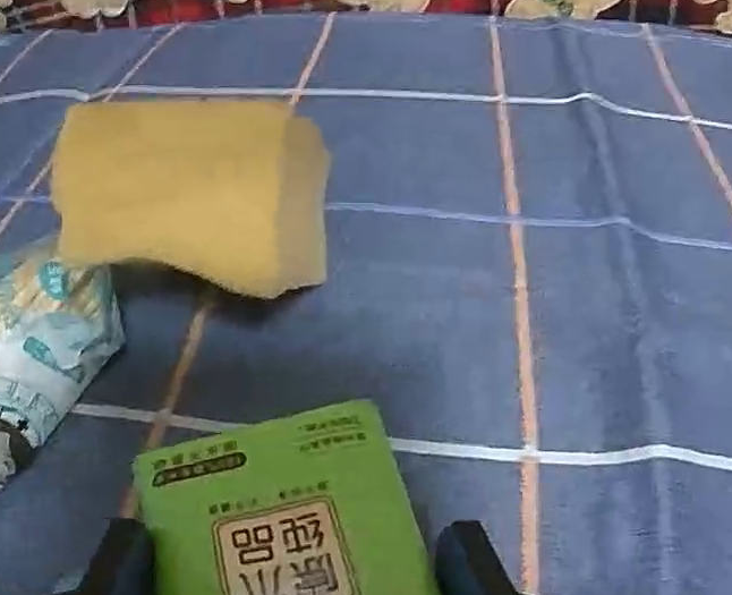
**Question:** the camera and the surface at (495, 54) less than 500 mm apart?
**Answer:** Yes.

**Question:** Say the depth of the surface at (307, 312).
**Answer:** 193 mm.

**Question:** Tell me the distance from the viewpoint to the surface at (108, 171).
**Answer:** 149 mm.

**Question:** Tell me which of the surface at (205, 400) and the surface at (498, 134) is more distant from the lens.
**Answer:** The surface at (498, 134).

**Question:** From the camera's point of view, which is nearer: the surface at (440, 306) or the surface at (332, 107)?
**Answer:** The surface at (440, 306).

**Question:** how far is it the surface at (498, 134) to the surface at (440, 306)
**Answer:** 105 mm.

